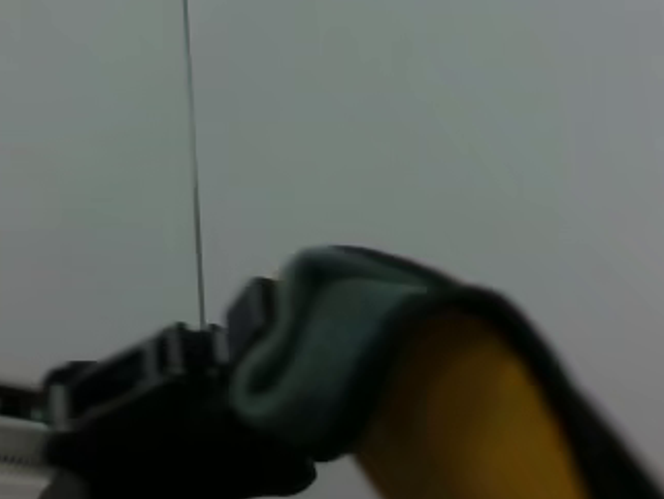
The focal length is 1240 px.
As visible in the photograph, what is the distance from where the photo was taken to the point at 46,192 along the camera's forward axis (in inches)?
31.83

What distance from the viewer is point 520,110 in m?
0.930

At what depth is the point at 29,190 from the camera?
805 millimetres

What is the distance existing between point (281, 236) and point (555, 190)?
217 millimetres

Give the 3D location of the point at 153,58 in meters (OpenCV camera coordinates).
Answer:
(-0.122, -0.130, 0.841)

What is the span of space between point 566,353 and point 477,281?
8.4 cm

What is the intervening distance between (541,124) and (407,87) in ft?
0.360

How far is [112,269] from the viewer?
2.680 feet

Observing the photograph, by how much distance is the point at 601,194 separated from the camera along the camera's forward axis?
0.942m

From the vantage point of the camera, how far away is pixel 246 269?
2.777ft

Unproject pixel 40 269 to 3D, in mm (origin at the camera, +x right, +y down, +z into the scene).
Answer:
(-187, 12, 802)

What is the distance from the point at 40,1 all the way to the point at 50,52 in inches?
1.41

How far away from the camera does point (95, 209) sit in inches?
32.19

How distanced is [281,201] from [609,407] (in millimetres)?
283

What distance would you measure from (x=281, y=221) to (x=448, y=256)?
126 millimetres

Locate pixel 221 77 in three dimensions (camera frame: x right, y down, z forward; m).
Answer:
(-0.076, -0.119, 0.857)

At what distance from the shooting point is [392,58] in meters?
0.901

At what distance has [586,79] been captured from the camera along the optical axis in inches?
37.45
